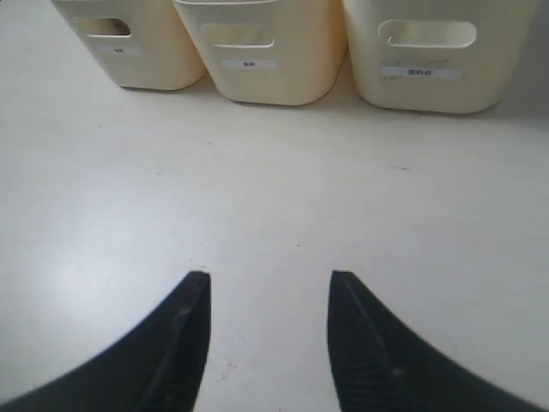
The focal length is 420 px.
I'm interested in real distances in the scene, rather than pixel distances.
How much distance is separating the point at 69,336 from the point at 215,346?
14.4cm

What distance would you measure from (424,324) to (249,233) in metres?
0.175

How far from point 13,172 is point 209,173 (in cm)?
27.7

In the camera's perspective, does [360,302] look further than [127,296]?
No

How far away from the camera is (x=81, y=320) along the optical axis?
399 mm

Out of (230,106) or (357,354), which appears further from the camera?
(230,106)

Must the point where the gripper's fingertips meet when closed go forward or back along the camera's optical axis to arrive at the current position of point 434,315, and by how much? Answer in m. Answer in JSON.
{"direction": "forward", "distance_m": 0.210}

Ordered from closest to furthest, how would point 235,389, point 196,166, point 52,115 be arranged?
point 235,389
point 196,166
point 52,115

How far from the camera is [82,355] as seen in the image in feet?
1.241

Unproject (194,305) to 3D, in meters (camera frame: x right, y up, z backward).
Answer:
(-0.018, -0.027, -0.095)

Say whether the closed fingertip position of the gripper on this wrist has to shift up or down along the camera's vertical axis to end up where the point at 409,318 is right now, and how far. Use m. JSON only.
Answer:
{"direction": "down", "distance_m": 0.070}

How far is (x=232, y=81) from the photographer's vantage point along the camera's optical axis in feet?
1.620

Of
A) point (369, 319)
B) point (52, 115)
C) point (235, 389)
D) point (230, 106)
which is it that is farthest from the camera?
point (52, 115)

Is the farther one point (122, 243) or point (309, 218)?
point (122, 243)

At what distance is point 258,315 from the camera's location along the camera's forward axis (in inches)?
14.27

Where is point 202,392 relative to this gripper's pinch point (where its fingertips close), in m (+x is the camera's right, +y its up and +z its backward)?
(-0.055, -0.130, -0.216)

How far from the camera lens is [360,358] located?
0.288ft

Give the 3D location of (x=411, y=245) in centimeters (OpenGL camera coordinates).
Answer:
(12.0, -5.0, -36.9)

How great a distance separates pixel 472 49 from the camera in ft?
1.204

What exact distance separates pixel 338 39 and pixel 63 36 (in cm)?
52.1

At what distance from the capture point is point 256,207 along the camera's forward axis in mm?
430

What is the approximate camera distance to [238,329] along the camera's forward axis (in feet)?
1.180

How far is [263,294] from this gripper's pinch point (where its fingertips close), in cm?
26.0

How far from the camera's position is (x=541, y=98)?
0.431m

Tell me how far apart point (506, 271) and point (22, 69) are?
2.436ft

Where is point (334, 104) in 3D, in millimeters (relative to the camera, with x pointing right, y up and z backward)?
(71, 97, -493)

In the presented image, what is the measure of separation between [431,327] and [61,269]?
360mm
